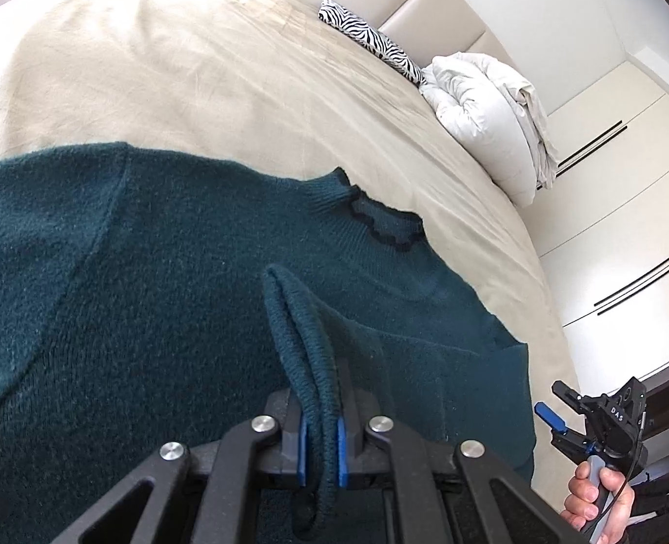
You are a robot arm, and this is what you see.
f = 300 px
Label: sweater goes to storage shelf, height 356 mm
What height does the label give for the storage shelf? The label gives a height of 356 mm.
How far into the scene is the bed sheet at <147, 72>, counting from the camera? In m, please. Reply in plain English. The range from the camera to the bed sheet at <147, 72> is 0.165 m.
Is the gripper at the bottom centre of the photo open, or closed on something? It is closed, pinching a fold of dark teal fabric between its jaws.
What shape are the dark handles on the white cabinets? The handles are long, thin, straight bars.
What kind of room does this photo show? A bedroom
